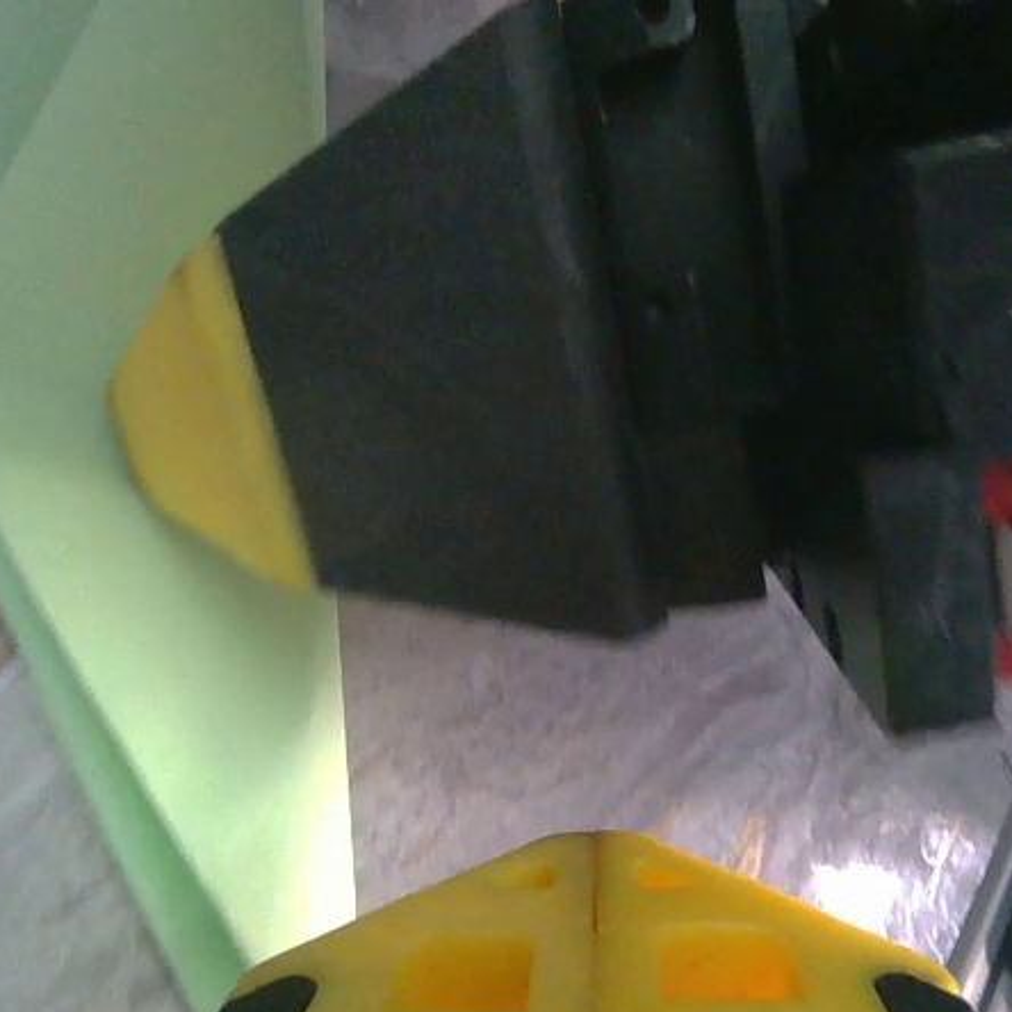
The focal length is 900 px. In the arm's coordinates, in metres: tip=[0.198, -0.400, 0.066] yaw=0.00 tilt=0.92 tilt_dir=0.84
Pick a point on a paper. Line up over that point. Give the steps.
Paper: at (87, 434)
Going straight down, the gripper lands at: (360, 836)
Offset right in the picture ≈ -0.042 m
Offset up in the picture ≈ 0.053 m
Picture right, in the arm's axes = (cos(yaw), sin(yaw)) = (cos(0.00), sin(0.00)) = (1.000, 0.000)
Picture up, in the arm's axes = (-sin(yaw), cos(yaw)) = (0.000, 1.000)
Move = offset right × picture right + offset up × picture up = -0.042 × (1.000, 0.000) + 0.053 × (0.000, 1.000) = (-0.042, 0.053) m
Goal = tip + move = (0.198, -0.400) + (-0.042, 0.053) = (0.156, -0.347) m
Distance to move = √((-0.042)² + 0.053²) = 0.068 m
Lined up to begin with (within 0.02 m)? 0.068 ≥ 0.02, so no
